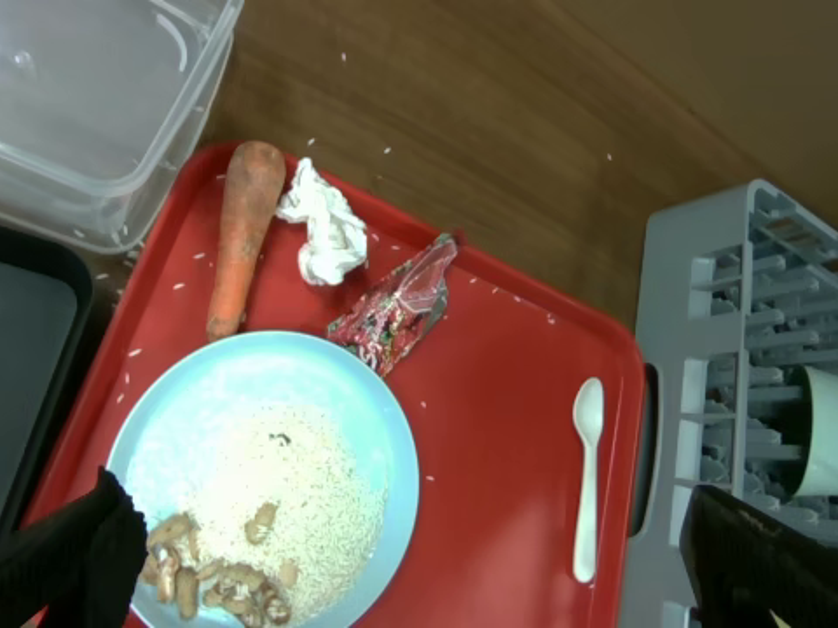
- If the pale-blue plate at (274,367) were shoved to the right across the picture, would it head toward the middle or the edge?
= the middle
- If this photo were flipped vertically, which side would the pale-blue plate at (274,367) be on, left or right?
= left
